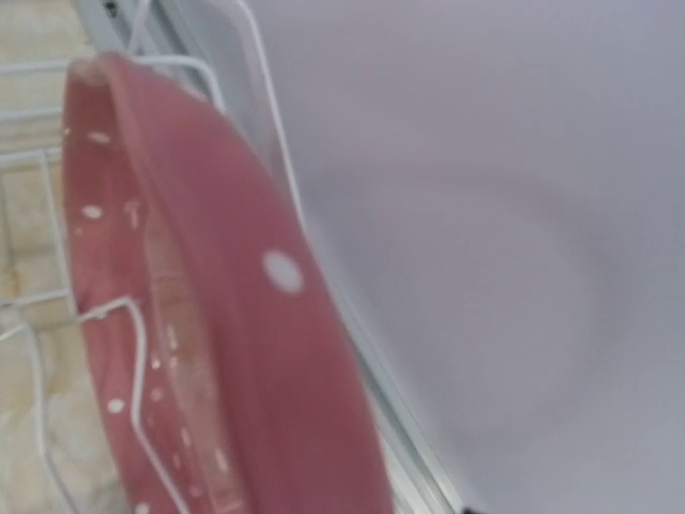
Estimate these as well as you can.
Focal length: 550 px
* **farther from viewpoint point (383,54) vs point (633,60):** point (383,54)
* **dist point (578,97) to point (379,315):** 0.169 metres
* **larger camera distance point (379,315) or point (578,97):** point (379,315)
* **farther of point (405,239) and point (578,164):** point (405,239)
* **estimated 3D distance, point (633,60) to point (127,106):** 0.146 metres
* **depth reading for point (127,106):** 0.078 metres
